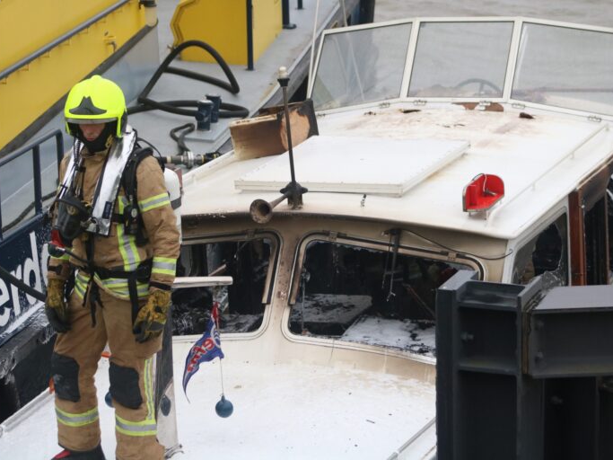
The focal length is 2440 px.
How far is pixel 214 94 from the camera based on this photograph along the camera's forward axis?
18675mm

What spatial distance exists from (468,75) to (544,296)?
21.7 ft

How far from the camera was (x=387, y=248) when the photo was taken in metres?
10.8

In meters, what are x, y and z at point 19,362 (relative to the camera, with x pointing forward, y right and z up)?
(12.65, -1.49, -0.68)

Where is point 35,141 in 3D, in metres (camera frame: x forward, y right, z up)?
(12.87, -1.43, 0.47)

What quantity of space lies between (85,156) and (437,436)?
74.5 inches

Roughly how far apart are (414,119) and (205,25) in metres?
6.30

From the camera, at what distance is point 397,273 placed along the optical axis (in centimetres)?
1118

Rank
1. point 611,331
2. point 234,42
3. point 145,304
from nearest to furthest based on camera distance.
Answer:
point 611,331, point 145,304, point 234,42

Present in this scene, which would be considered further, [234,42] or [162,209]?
[234,42]

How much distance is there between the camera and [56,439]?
10106 mm

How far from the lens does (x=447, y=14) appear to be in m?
36.0

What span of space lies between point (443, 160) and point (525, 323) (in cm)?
425

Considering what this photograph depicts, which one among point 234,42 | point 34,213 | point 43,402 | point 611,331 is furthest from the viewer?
point 234,42

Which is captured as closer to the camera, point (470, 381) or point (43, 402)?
point (470, 381)

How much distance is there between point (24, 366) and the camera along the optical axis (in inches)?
505

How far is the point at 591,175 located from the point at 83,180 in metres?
3.59

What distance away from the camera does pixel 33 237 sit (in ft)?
43.2

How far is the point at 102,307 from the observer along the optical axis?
9.16m

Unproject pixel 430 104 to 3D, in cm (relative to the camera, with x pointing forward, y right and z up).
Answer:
(1425, 72, 73)

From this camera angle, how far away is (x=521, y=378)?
25.0 feet

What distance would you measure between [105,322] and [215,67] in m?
10.9

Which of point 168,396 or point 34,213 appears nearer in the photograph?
point 168,396
